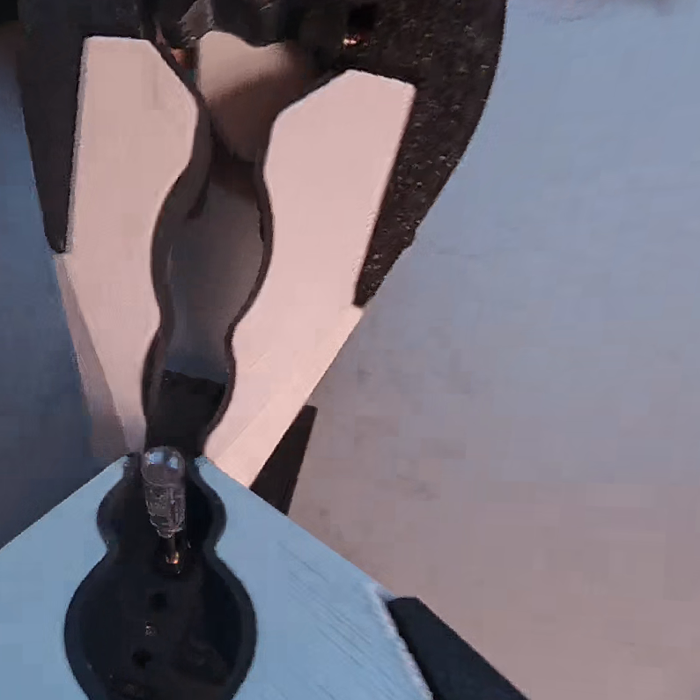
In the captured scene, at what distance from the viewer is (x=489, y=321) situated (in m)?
0.264

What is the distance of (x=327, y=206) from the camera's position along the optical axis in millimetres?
156

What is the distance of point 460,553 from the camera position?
0.737 ft

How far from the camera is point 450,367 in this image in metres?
0.254

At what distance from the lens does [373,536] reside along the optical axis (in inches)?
8.77

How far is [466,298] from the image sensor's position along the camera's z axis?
26.8 cm

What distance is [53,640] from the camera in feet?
0.251
